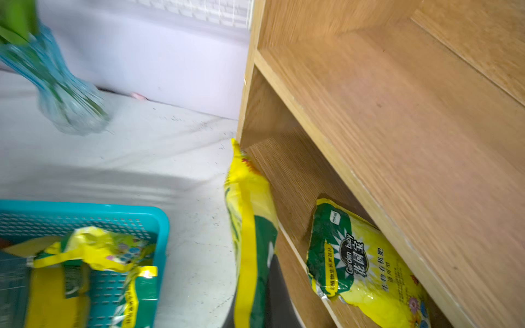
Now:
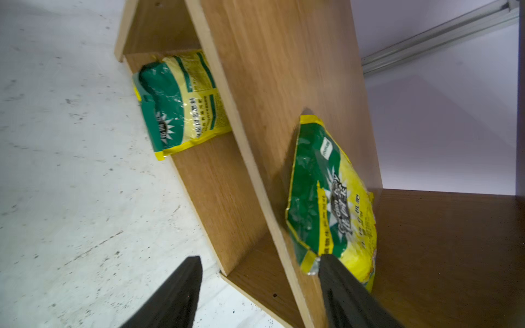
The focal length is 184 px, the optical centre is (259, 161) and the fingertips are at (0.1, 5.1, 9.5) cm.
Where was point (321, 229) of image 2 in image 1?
[327, 268]
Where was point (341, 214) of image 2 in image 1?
[354, 262]
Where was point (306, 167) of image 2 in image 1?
[318, 231]
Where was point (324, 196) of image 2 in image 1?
[330, 248]
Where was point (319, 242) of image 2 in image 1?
[325, 276]
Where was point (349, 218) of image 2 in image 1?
[366, 265]
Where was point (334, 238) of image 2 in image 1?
[339, 275]
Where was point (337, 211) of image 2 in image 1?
[348, 259]
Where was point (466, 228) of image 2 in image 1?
out of view
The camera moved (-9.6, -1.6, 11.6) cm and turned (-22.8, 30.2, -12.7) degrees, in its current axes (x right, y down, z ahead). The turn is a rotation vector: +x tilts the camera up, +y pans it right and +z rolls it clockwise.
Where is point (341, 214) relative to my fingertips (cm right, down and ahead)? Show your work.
Same point in image 1: (354, 262)
Lens distortion: small
Corrected for the turn = (354, 262) rotated by (22.8, -30.2, 12.7) degrees = (233, 180)
Shift in x = 233 − 341 = -108 px
Pixels from centre = 233 − 259 = -26 px
Depth = (focal length × move right − pixels from centre × move ahead) / shift = (184 × (-9.6) − (-26) × 11.6) / (-108) = (-1766.4 − (-301.6)) / (-108) = -1464.8 / (-108) = 13.6 cm
Right of the camera ≈ 6.1 cm
Down from the camera ≈ 3.7 cm
Offset = (right, down, depth) − fingertips = (6.1, 3.7, 13.6) − (0.1, 5.1, 9.5) = (6.0, -1.4, 4.1) cm
Between the fingers? no
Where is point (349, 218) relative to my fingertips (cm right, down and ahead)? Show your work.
Same point in image 1: (366, 265)
Lens distortion: small
Corrected for the turn = (366, 265) rotated by (22.8, -30.2, 12.7) degrees = (241, 182)
Shift in x = 241 − 349 = -108 px
Pixels from centre = 241 − 259 = -18 px
Depth = (focal length × move right − pixels from centre × move ahead) / shift = (184 × (-9.6) − (-18) × 11.6) / (-108) = (-1766.4 − (-208.8)) / (-108) = -1557.6 / (-108) = 14.4 cm
Right of the camera ≈ 7.1 cm
Down from the camera ≈ 4.2 cm
Offset = (right, down, depth) − fingertips = (7.1, 4.2, 14.4) − (0.1, 5.1, 9.5) = (7.0, -0.9, 4.9) cm
Between the fingers? no
